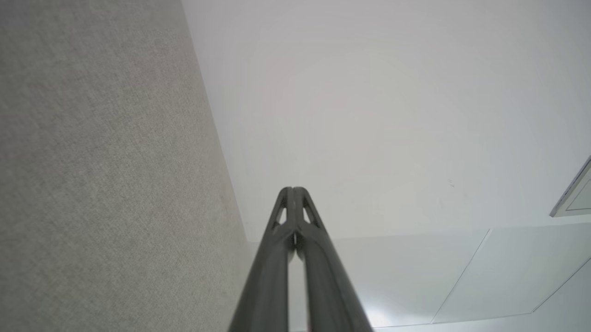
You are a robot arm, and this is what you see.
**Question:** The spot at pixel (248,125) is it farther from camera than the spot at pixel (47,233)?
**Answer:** Yes

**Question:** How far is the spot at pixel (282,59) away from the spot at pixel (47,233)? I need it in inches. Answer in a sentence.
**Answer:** The distance is about 18.0in.

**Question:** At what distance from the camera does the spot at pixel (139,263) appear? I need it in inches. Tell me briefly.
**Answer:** Depth: 7.4in.

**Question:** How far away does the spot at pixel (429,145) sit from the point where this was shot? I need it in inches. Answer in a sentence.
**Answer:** It's roughly 21.6in from the lens.

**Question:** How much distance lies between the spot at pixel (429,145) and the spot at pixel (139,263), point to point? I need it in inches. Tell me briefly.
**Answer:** Approximately 23.6in.

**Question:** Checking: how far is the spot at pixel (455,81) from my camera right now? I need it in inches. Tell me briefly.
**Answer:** Roughly 18.3in from the viewpoint.

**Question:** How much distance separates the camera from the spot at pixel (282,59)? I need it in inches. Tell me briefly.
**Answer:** Estimated at 19.0in.

